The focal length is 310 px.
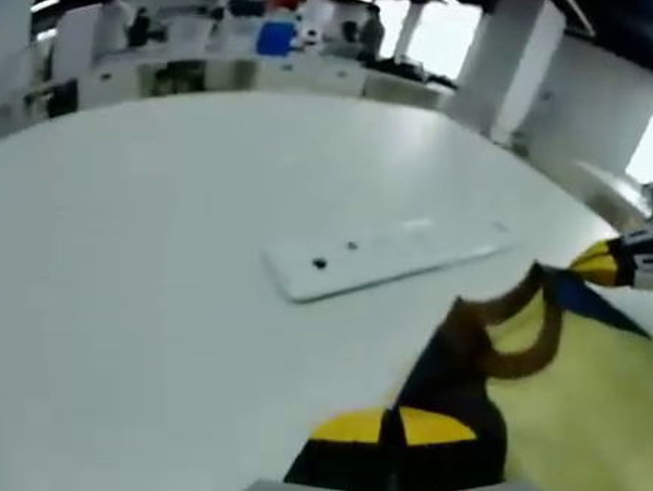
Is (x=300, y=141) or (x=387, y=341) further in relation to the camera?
(x=300, y=141)

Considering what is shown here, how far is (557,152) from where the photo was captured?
335.1 centimetres

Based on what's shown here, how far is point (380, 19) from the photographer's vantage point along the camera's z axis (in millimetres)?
3523

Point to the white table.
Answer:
(100, 300)

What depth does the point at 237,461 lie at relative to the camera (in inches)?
4.10

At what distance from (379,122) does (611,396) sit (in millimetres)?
594

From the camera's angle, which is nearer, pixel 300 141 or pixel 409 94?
pixel 300 141

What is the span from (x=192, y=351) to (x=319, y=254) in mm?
111

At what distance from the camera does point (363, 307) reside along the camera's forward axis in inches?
7.40

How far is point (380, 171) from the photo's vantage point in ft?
1.207

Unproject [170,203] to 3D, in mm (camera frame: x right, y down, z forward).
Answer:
(-137, -38, 245)

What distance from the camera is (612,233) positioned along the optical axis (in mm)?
466

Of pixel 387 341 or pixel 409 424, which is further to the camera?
pixel 387 341

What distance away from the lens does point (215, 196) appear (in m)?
0.263

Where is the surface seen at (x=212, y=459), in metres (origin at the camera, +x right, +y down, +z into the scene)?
(-0.054, 0.087, 0.102)

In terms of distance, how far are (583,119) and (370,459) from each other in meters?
4.804

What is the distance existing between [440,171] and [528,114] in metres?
4.631

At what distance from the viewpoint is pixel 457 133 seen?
2.337 feet
